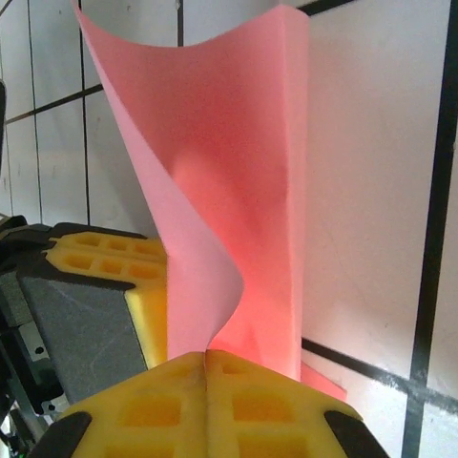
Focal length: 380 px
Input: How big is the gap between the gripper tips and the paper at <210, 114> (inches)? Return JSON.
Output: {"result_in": 3.1}
